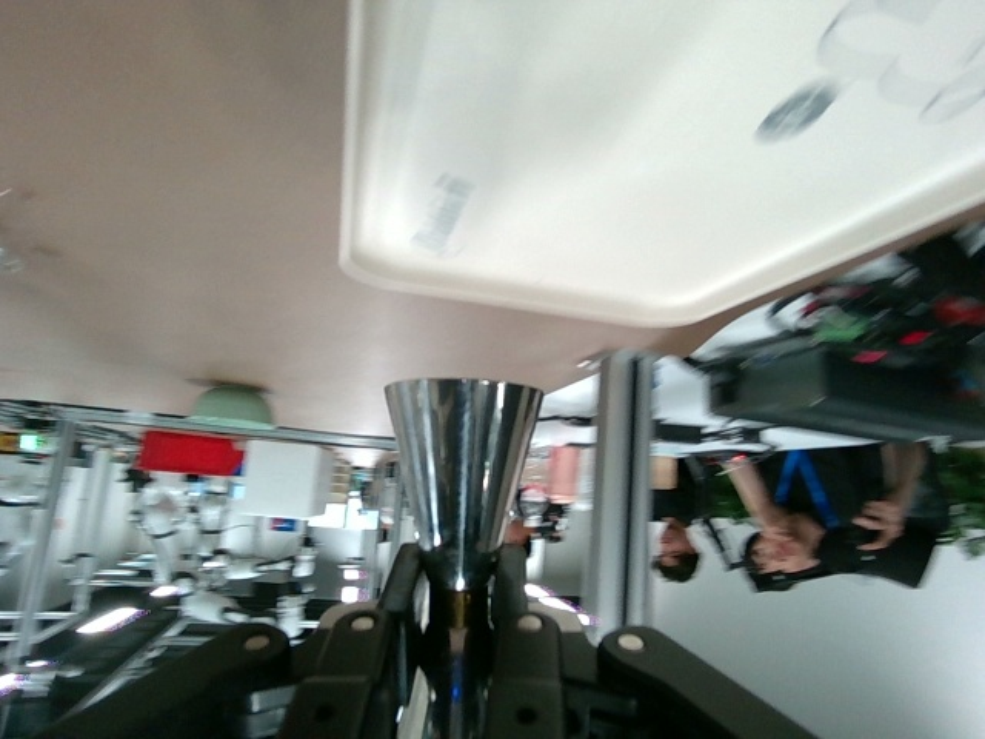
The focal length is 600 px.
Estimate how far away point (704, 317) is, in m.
0.373
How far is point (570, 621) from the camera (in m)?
0.129
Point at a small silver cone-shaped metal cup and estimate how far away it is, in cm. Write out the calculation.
Position in the image: (464, 430)
Opposite edges: (464, 379), (464, 590)
Span in pixels = 590 - 379 = 211 px
True span ~ 4.9 cm
Depth = focal length * true span / span in pixels = 600 * 4.9 / 211 = 13.9 cm
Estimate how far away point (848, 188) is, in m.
0.233
